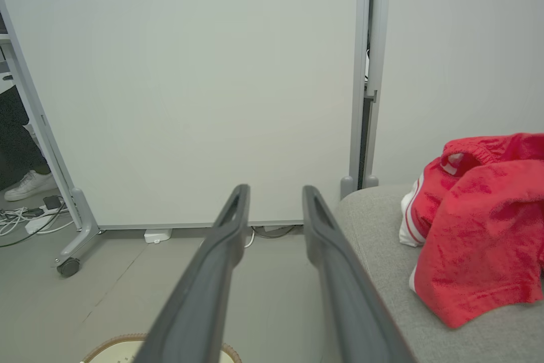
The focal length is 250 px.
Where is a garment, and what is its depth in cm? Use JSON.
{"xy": [499, 204], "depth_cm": 20.2}
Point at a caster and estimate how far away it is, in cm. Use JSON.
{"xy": [68, 268], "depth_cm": 79.9}
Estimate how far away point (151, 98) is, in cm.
72.0
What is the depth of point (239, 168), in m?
0.804
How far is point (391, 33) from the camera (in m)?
0.613
